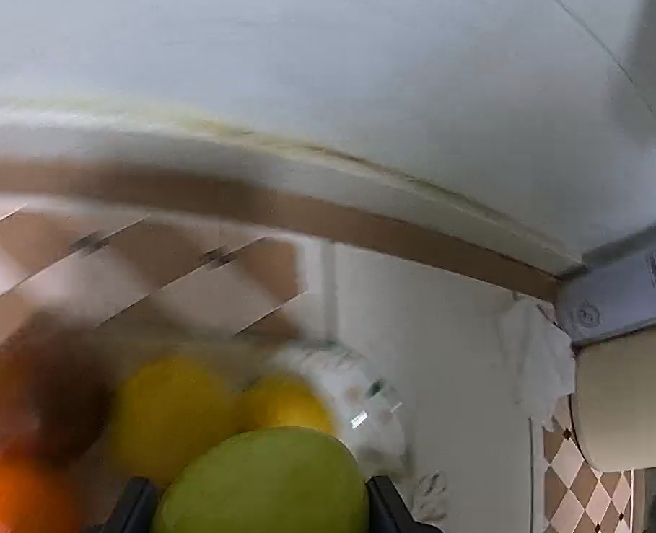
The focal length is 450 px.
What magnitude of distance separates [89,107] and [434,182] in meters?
0.272

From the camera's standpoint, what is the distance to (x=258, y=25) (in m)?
0.216

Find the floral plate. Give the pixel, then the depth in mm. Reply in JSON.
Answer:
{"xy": [365, 416], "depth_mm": 279}

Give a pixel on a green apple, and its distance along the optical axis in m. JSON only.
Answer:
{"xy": [260, 531], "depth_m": 0.078}

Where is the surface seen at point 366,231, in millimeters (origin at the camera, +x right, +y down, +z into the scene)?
(32, -30, 368)

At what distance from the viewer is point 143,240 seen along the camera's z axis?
0.894ft

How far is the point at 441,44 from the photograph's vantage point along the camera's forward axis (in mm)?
234

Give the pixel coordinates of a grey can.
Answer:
(649, 278)

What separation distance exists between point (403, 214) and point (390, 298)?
81 millimetres

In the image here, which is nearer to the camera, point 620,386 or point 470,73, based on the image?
point 470,73

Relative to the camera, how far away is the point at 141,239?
0.272 m

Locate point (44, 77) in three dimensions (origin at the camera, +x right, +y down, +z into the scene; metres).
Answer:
(-0.162, -0.127, 0.213)

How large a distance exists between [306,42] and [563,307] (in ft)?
1.287

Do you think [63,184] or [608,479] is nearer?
[63,184]

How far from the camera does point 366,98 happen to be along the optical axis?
27.8cm

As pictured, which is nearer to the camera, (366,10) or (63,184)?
(366,10)

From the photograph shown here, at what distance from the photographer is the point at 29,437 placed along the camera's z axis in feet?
0.496

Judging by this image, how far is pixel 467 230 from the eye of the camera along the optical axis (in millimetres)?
417

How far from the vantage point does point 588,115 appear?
0.913ft

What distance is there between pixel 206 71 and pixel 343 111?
0.094m
